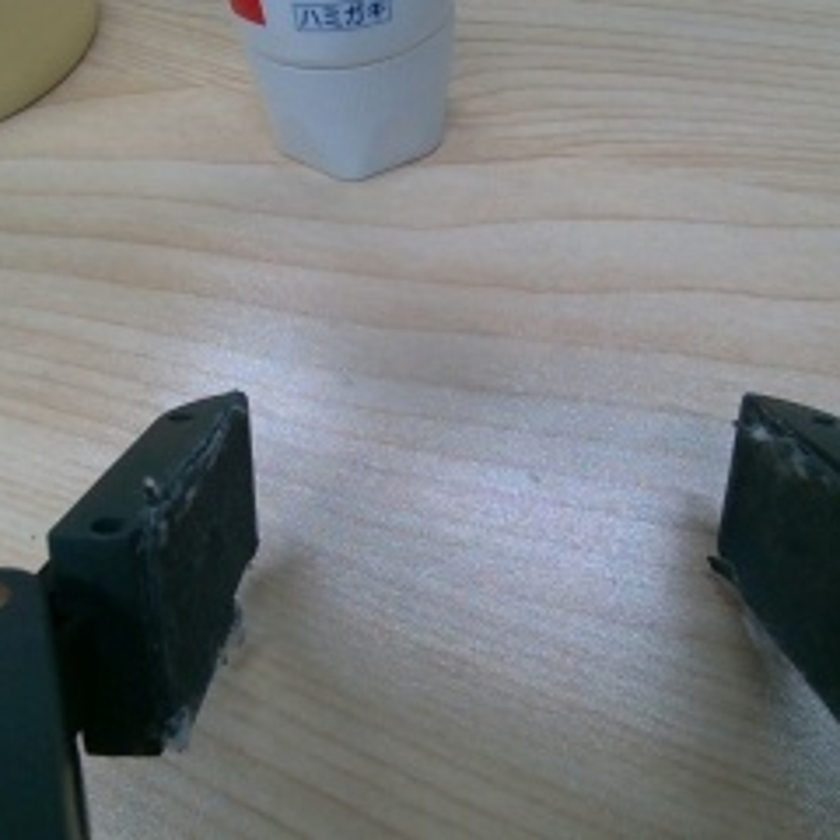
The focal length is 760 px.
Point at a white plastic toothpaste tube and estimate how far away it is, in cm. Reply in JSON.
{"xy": [351, 57], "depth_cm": 12.2}
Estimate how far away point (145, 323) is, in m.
0.13
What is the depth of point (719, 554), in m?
0.11
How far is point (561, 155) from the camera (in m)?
0.14
